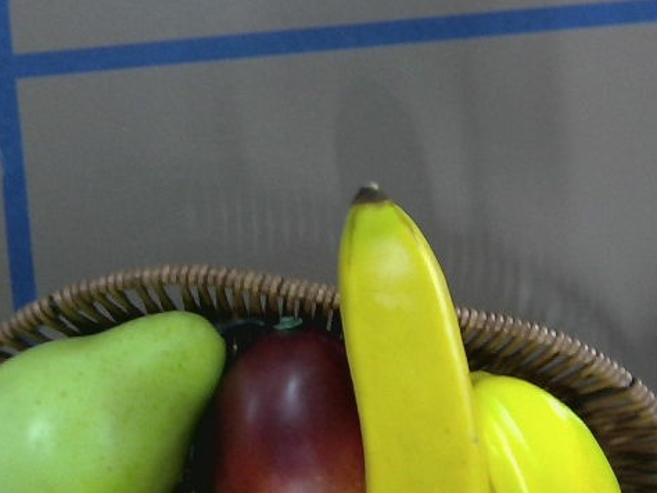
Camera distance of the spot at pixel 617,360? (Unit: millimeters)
268
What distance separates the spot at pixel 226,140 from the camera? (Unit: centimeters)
25.7
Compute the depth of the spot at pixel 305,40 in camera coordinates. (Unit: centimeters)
25.3
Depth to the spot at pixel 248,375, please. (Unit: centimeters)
20.3
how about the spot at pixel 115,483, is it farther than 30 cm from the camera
no
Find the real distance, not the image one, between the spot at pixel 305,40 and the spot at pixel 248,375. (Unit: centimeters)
13.4
